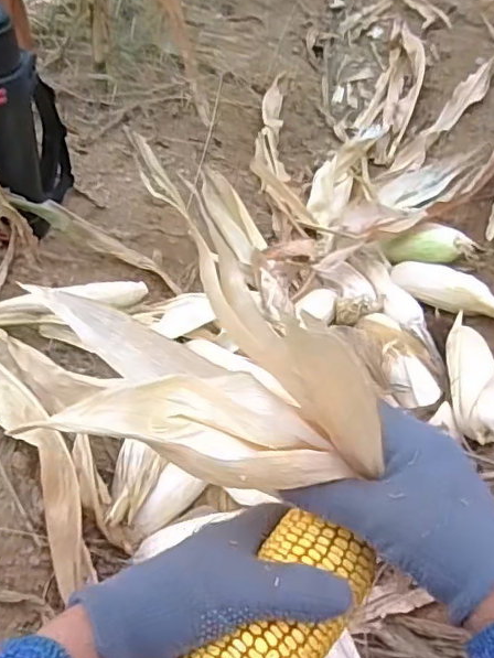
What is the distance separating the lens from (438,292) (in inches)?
39.28

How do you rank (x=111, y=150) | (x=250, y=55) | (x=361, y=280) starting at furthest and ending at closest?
1. (x=250, y=55)
2. (x=111, y=150)
3. (x=361, y=280)

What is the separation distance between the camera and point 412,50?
1691 millimetres

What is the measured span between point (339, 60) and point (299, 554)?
5.673ft

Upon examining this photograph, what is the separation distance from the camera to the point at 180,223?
1.075 meters

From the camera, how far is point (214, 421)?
0.272m

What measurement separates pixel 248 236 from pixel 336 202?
8.30 inches

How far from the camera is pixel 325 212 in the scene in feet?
3.869

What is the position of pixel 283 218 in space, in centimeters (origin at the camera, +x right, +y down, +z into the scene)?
(7.2, -21.5, 121.1)

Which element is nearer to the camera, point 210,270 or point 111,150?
point 210,270

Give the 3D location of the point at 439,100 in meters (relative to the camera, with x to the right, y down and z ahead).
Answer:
(0.482, -0.571, 1.558)

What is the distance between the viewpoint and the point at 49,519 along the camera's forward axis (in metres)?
0.685

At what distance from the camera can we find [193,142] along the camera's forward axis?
123.1 cm

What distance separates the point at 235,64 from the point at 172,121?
0.322 metres

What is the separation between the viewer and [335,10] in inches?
78.83

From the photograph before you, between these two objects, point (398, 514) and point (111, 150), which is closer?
point (398, 514)

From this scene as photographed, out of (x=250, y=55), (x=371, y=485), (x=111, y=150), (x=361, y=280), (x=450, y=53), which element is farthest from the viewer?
(x=450, y=53)

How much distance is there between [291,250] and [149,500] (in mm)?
565

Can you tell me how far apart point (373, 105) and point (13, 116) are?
3.352ft

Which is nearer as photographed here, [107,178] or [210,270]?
[210,270]

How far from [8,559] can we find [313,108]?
128.0 cm

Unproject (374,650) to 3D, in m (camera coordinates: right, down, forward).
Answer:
(0.148, 0.373, 0.701)

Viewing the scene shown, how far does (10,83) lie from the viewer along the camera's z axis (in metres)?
0.791
